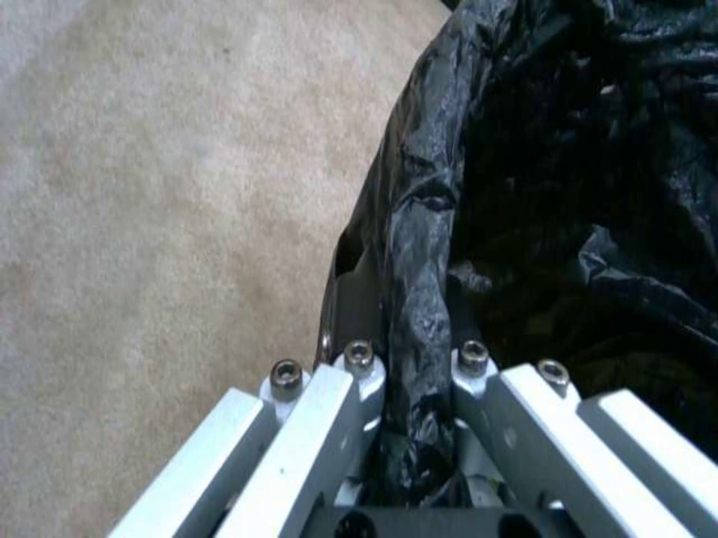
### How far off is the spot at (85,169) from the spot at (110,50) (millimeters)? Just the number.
155

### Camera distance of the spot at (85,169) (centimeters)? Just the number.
40.7

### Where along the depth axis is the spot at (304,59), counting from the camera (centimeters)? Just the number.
69.6

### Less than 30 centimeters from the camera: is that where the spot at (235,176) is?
No

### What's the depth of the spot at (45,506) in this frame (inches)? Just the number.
11.3

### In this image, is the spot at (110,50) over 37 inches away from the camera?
No

